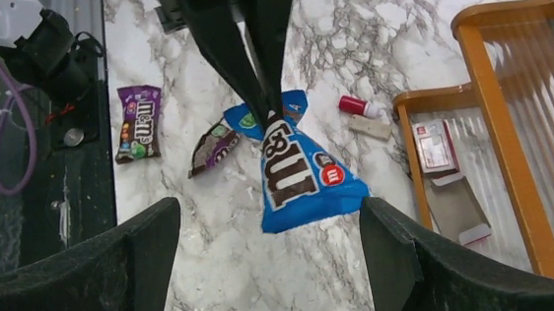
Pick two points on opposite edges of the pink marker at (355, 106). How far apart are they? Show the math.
Actual size ≈ 5.5 cm
Edges: (339, 101), (379, 114)
Apparent size = √((379 − 339)² + (114 − 101)²) = 42 px
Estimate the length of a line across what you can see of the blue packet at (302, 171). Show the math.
Actual size ≈ 4.9 cm
Edges: (261, 173), (348, 170)
Apparent size = √((348 − 261)² + (173 − 170)²) = 87 px
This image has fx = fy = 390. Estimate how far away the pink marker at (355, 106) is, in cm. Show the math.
Distance from the camera = focal length × actual size ÷ apparent size = 390 × 5.5 ÷ 42 = 51.1 cm
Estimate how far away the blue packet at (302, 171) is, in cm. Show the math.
Distance from the camera = focal length × actual size ÷ apparent size = 390 × 4.9 ÷ 87 = 22.0 cm
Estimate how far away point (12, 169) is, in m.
0.544
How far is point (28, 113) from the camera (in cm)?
58.5
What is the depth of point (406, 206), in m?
0.463
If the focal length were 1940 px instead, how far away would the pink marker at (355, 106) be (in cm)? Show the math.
Distance from the camera = focal length × actual size ÷ apparent size = 1940 × 5.5 ÷ 42 = 254.0 cm
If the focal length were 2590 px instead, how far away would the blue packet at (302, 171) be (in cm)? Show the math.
Distance from the camera = focal length × actual size ÷ apparent size = 2590 × 4.9 ÷ 87 = 145.9 cm
